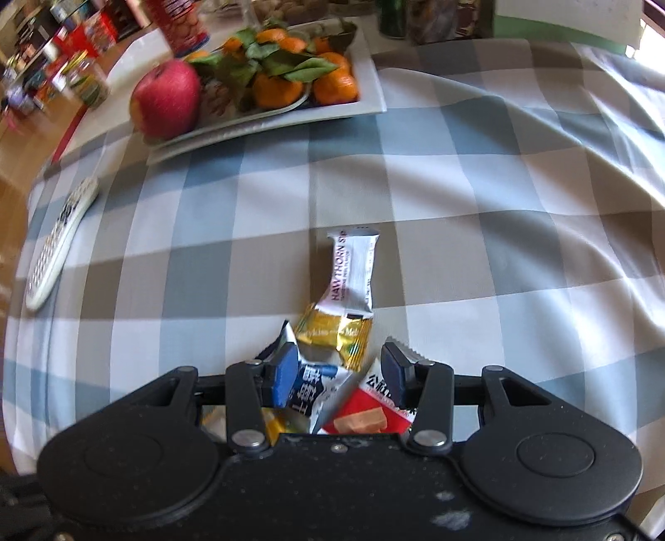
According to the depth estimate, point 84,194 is 0.269 m from the camera.
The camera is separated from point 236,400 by 0.069 m.
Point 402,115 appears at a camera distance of 0.258 m.
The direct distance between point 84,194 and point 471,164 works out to 0.420 m.
